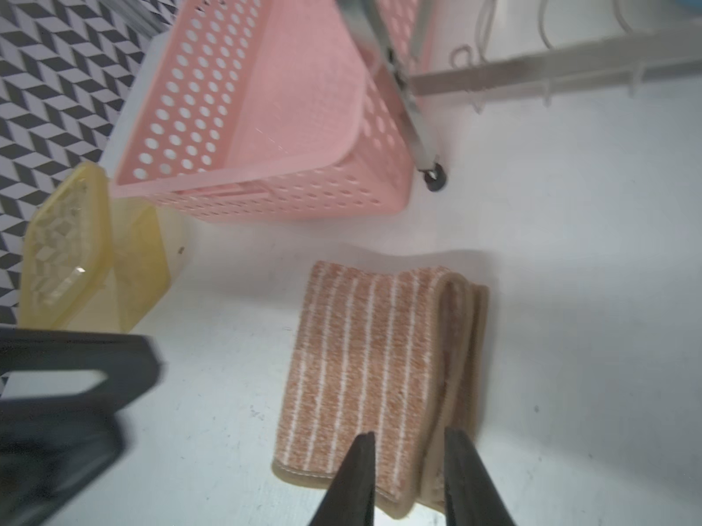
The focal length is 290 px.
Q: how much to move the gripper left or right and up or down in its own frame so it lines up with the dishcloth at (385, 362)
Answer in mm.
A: 4 millimeters to the right, 33 millimeters down
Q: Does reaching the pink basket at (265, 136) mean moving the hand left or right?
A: Left
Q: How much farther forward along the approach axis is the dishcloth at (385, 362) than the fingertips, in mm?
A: 67 millimeters
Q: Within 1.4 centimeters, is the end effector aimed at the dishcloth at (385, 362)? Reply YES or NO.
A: NO
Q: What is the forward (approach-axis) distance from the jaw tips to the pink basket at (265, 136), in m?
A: 0.266 meters
